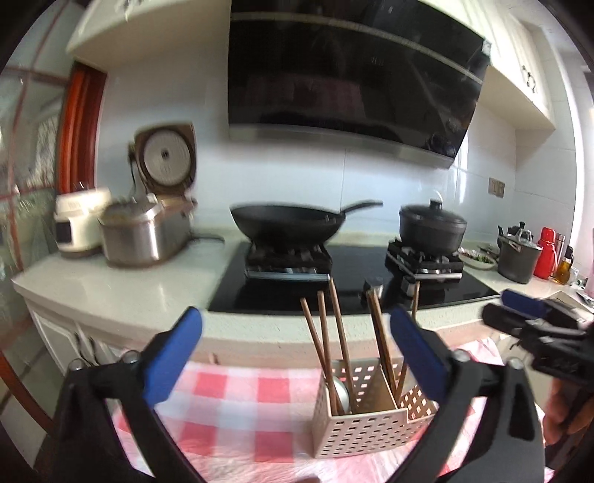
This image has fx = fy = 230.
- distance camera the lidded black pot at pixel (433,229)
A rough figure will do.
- about 57 centimetres
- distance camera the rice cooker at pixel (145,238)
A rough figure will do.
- about 51 centimetres
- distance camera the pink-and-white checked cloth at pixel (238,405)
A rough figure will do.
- about 30 centimetres
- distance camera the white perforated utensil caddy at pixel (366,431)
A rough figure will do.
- about 18 centimetres
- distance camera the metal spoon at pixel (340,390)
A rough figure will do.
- about 22 centimetres
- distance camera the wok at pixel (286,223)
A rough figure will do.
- about 49 centimetres
